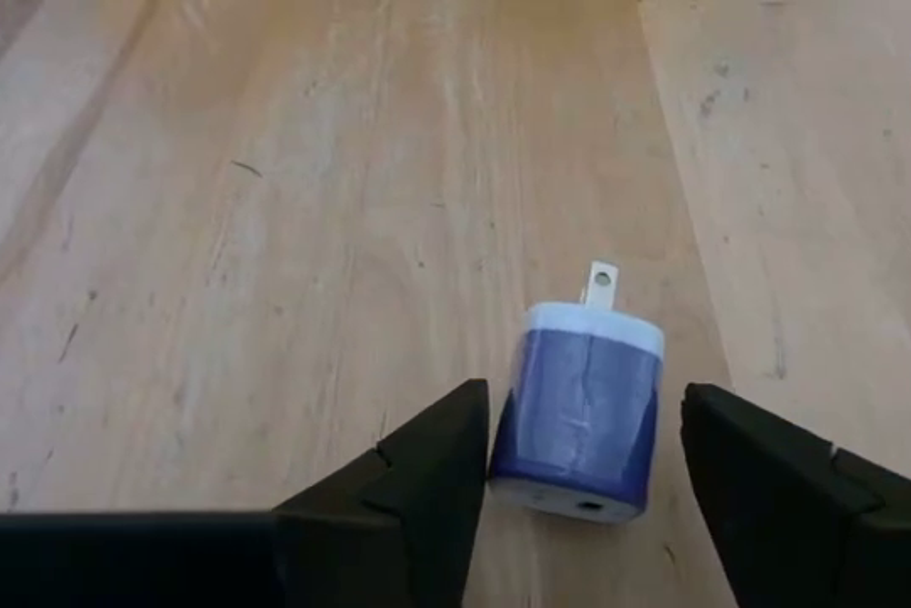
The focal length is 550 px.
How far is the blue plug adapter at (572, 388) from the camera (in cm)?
9.6
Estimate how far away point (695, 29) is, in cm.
19.8
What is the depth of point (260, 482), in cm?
11.7
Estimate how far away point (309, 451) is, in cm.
12.0
